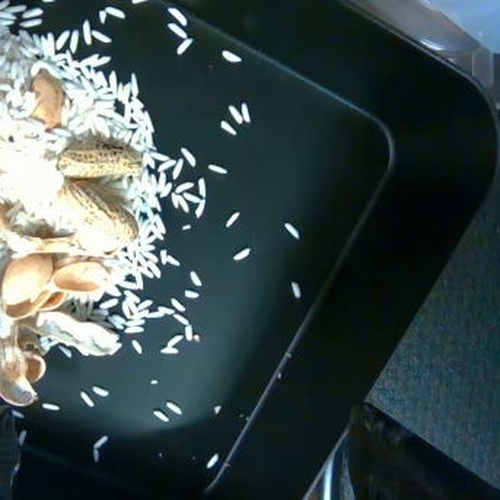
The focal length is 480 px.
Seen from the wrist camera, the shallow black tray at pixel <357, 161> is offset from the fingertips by 5.9 cm right.
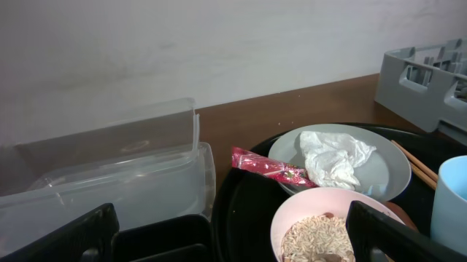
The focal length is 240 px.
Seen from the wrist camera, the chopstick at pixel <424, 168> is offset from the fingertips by 25.6 cm right.
